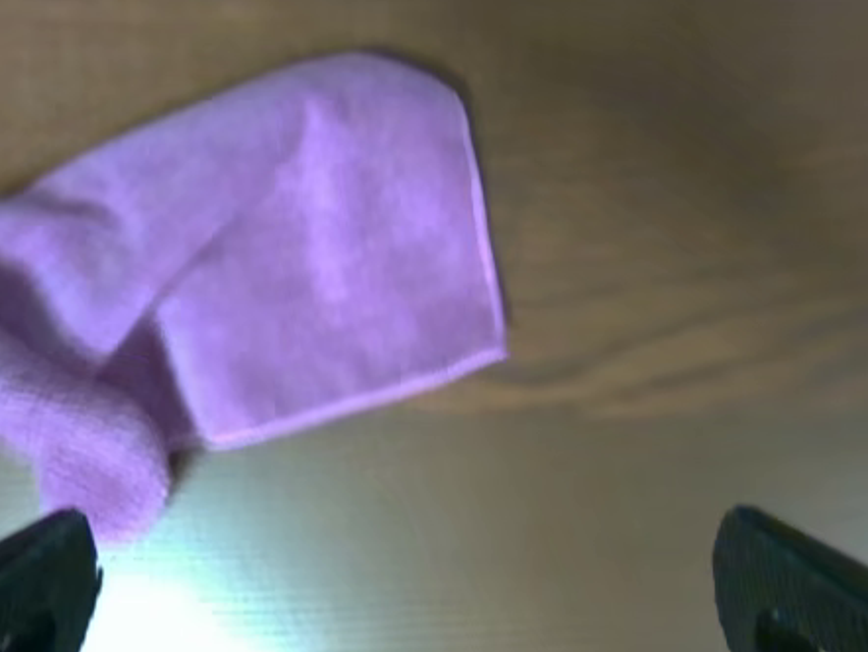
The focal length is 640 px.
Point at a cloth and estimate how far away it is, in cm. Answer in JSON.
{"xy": [224, 287], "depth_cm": 27.6}
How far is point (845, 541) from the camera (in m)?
0.300
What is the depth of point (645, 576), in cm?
29.4
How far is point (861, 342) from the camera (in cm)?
30.0
